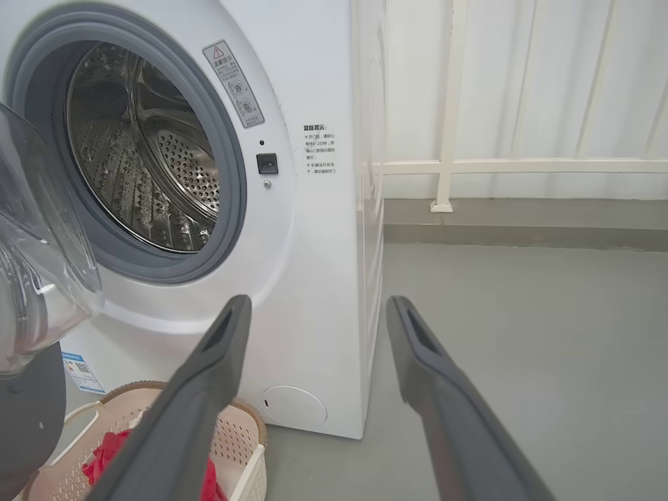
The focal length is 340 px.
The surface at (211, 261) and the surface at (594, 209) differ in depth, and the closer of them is the surface at (211, 261).
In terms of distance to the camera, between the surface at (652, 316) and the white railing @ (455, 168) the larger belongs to the white railing @ (455, 168).
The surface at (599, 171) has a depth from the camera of 114.9 centimeters.
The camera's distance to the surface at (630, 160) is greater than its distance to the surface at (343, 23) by 84.1 centimeters.
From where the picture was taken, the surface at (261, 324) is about 45.0 centimeters away.
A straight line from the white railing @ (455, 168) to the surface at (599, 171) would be 44.2 centimeters long.
